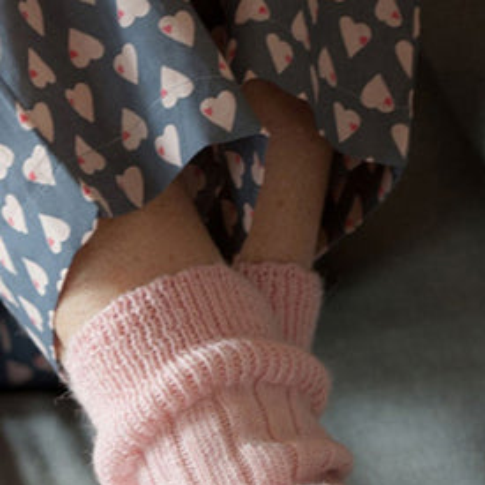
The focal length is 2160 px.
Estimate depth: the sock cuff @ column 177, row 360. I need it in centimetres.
86.4 cm
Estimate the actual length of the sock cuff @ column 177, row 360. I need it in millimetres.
84 mm
